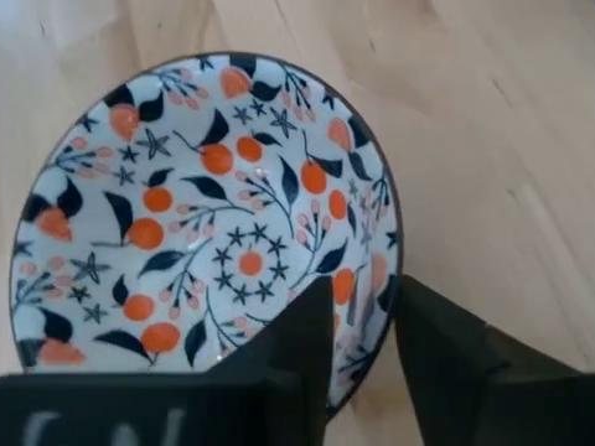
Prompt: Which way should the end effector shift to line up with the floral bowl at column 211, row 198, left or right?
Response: To line up with the floral bowl, the gripper must shift left.

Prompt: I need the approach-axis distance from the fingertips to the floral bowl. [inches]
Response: The forward offset of the floral bowl from the gripper's fingertips along the gripper's axis is 1.4 in.

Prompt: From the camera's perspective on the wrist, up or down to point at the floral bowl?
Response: In the wrist camera image, pointing straight at the floral bowl requires the gripper to move up.

